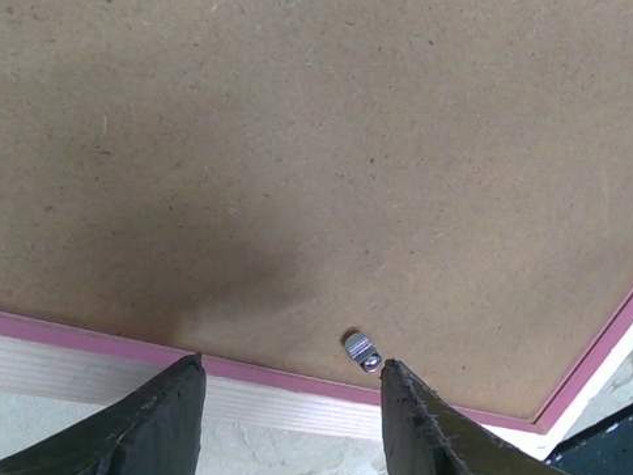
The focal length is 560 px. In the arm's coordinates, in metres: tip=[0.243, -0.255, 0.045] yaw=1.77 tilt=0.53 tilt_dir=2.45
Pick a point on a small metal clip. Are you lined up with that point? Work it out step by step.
Small metal clip: at (357, 343)
Where the gripper would land: (264, 325)
Offset right in the picture ≈ 0.031 m
Offset up in the picture ≈ -0.017 m
Picture right, in the arm's axes = (cos(yaw), sin(yaw)) = (cos(1.77), sin(1.77)) = (-0.198, 0.980)
Picture up, in the arm's axes = (-sin(yaw), cos(yaw)) = (-0.980, -0.198)
Move = offset right × picture right + offset up × picture up = 0.031 × (-0.198, 0.980) + (-0.017) × (-0.980, -0.198) = (0.011, 0.034) m
New position = tip + move = (0.243, -0.255) + (0.011, 0.034) = (0.254, -0.221) m
Length of the move = √(0.011² + 0.034²) = 0.036 m
Lined up (within 0.02 m)? 0.036 ≥ 0.02, so no
